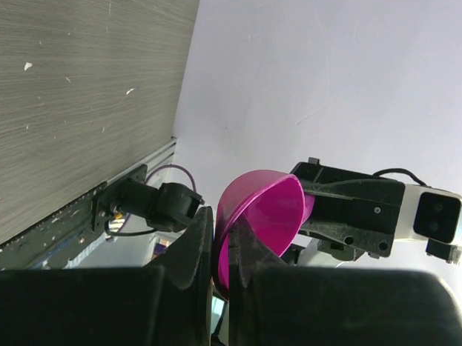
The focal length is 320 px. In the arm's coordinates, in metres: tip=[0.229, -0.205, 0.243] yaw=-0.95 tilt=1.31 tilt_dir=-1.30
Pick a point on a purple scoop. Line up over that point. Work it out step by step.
Purple scoop: pixel (246, 195)
Spot straight below the gripper: left of the picture
Offset right in the picture ≈ 0.001 m
Offset up in the picture ≈ 0.027 m
Picture right, in the arm's axes = (cos(yaw), sin(yaw)) = (cos(-0.95), sin(-0.95)) = (0.582, -0.813)
Picture up, in the arm's axes = (-sin(yaw), cos(yaw)) = (0.813, 0.582)
Move = offset right * picture right + offset up * picture up = 0.001 * (0.582, -0.813) + 0.027 * (0.813, 0.582) = (0.023, 0.015) m
Goal = tip + move = (0.229, -0.205) + (0.023, 0.015) = (0.252, -0.190) m
Length of the move = sqrt(0.023^2 + 0.015^2) = 0.027 m
Already lined up (within 0.02 m)? 0.027 >= 0.02, so no
